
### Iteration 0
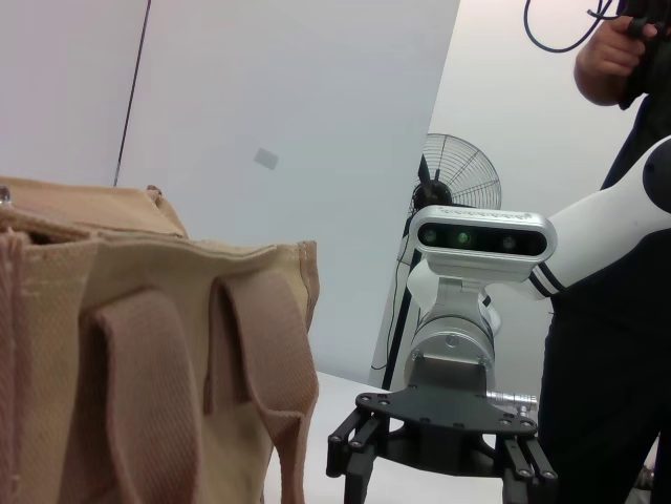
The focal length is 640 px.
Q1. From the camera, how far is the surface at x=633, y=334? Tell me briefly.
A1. I'd estimate 0.96 m.

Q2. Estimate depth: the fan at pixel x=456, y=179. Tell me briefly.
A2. Close to 2.48 m.


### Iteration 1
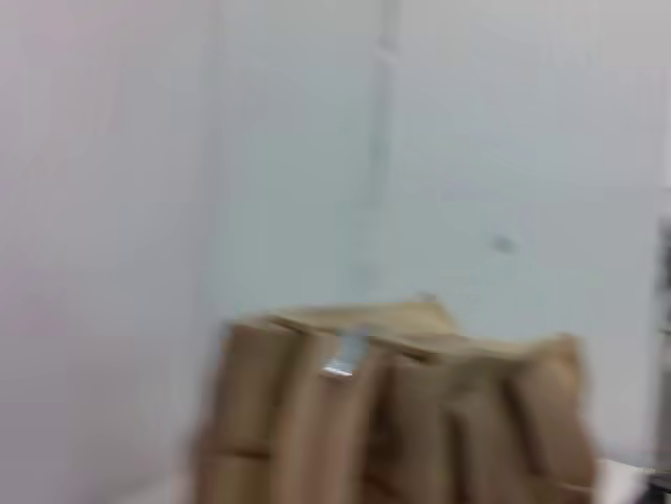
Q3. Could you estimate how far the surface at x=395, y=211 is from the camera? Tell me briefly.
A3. Depth: 0.98 m.


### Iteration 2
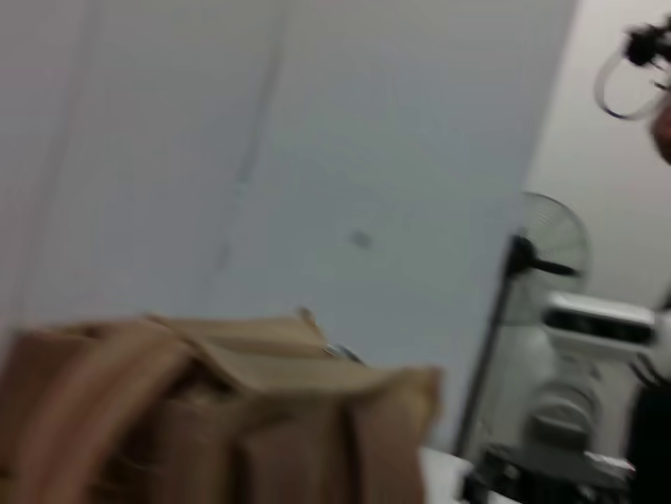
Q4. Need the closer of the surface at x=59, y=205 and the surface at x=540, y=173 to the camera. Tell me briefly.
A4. I'd say the surface at x=59, y=205.

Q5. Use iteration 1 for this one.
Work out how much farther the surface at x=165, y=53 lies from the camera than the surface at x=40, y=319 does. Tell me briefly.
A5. Approximately 0.08 m.

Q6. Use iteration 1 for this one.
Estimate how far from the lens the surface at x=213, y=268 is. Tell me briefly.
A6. Around 0.70 m.

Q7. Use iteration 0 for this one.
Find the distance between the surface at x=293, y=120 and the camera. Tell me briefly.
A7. Roughly 0.86 m from the viewpoint.

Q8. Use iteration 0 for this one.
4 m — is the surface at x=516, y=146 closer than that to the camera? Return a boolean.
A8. True

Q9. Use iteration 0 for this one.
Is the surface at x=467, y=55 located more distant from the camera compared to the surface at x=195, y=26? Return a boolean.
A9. True

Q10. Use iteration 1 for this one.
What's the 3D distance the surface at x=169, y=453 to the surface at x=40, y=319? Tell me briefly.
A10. My estimate is 0.23 m.

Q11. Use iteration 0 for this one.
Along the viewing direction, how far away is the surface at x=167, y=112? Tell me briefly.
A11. Maybe 0.87 m.

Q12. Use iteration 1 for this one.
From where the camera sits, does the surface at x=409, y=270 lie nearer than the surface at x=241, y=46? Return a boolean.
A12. False

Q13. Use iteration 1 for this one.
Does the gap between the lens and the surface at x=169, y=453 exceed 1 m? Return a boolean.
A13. False

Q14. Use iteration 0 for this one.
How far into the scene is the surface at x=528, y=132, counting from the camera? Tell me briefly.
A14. Its depth is about 2.43 m.

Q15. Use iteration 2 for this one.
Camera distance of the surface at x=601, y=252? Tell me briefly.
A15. Close to 2.42 m.

